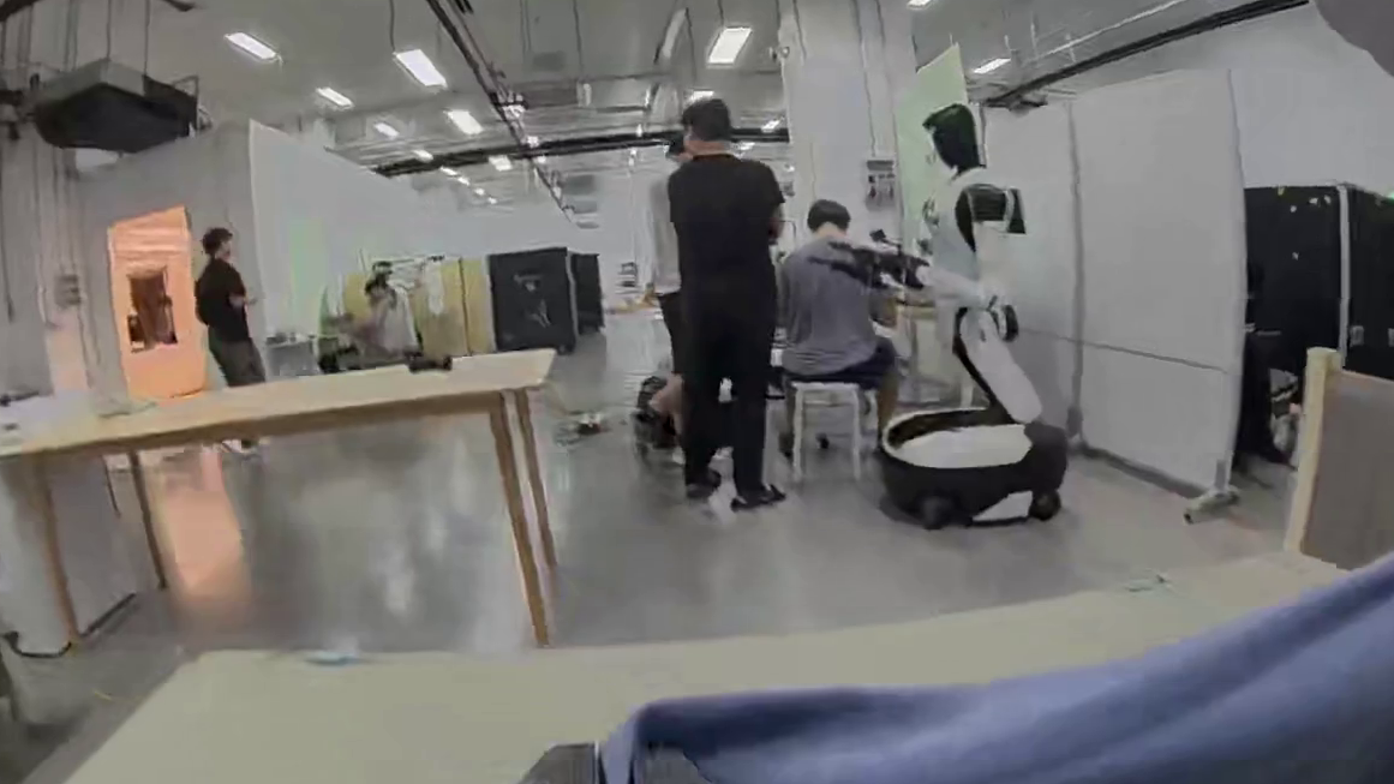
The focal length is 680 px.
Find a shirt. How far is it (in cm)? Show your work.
Location: (722, 199)
Endpoints: (674, 224), (771, 232)
Size in the image = √((771 - 674)² + (232 - 224)²) = 97 px
Real size ≈ 38.3 cm
Depth = focal length · real size / size in the image = 680 · 38.3 / 97 = 268.5 cm
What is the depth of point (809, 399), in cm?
311.6
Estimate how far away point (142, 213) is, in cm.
578.1
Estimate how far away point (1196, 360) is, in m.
2.109
